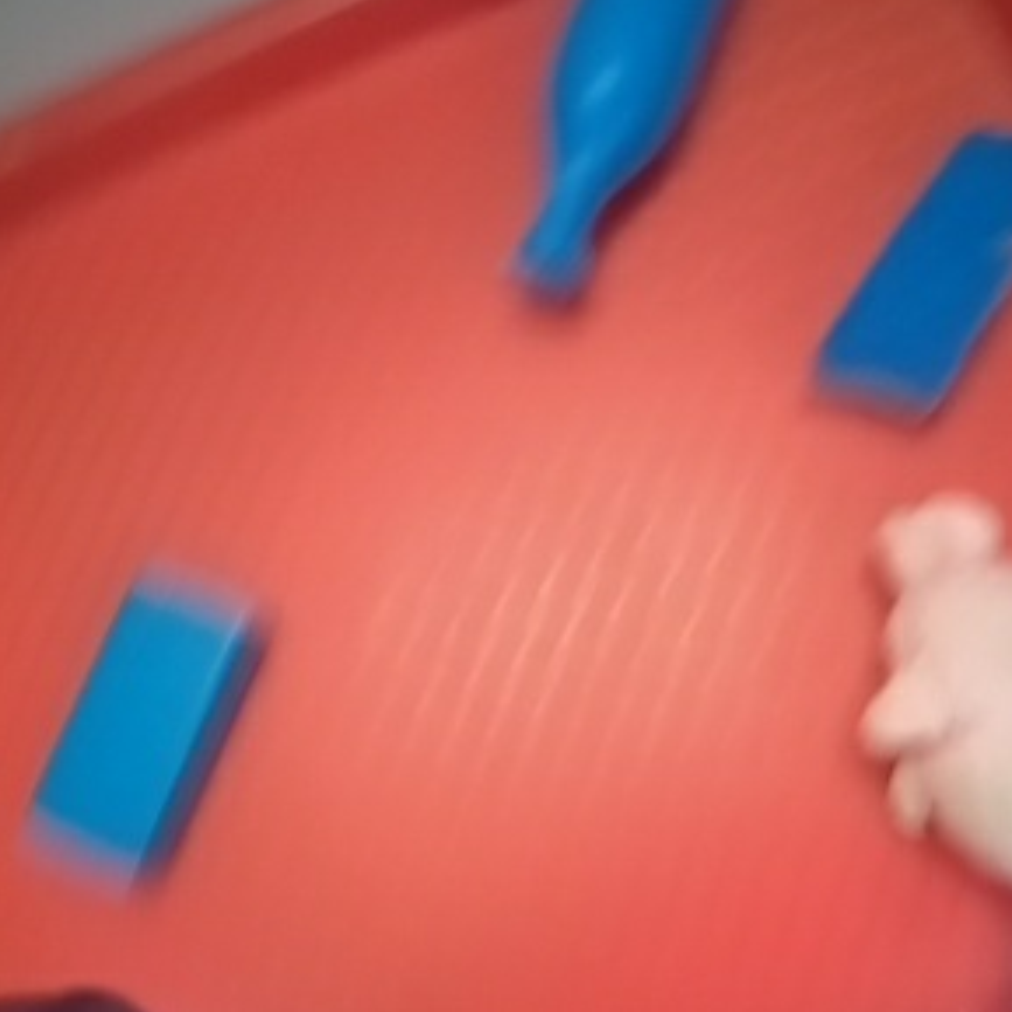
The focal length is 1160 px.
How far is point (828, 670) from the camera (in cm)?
25.8
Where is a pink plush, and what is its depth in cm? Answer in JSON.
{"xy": [975, 716], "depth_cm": 22.4}
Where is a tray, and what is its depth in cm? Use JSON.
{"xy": [541, 828], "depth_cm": 25.5}
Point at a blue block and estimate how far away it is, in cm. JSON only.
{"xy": [898, 348], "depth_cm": 25.3}
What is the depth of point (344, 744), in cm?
26.0
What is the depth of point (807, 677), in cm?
25.8
